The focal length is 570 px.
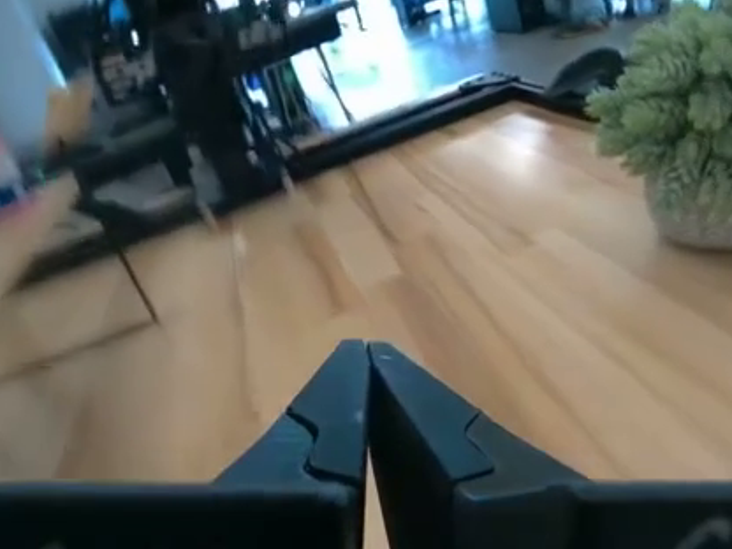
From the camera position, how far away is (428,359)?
35.6 centimetres

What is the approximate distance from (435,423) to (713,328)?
29.6 cm

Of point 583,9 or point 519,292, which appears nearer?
point 519,292

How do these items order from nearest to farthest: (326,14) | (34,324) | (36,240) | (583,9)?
(36,240)
(34,324)
(326,14)
(583,9)

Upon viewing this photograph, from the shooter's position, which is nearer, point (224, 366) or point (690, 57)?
point (690, 57)

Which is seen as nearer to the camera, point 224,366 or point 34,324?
point 224,366

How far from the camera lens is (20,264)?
0.32 m

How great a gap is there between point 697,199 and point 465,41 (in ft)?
14.31

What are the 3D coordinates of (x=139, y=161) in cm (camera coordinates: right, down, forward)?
(-42.4, -21.2, 102.8)

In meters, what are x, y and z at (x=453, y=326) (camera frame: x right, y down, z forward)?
(0.055, 0.034, 0.377)

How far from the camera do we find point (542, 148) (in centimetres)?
57.7

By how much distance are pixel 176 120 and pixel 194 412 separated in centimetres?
41.6

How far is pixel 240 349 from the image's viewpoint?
427mm

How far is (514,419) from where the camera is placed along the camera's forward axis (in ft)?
0.98

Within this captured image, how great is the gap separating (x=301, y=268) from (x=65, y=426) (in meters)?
0.23

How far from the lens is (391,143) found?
0.73m

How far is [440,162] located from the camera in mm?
628

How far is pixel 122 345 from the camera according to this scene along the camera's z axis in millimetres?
484

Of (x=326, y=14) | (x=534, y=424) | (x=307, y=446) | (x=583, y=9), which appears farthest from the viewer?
(x=583, y=9)

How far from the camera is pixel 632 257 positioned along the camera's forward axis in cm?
38.5

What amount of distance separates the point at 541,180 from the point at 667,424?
0.953 feet

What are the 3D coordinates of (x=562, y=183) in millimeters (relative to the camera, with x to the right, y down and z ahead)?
(167, -78, 503)

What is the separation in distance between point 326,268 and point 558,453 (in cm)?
27.2
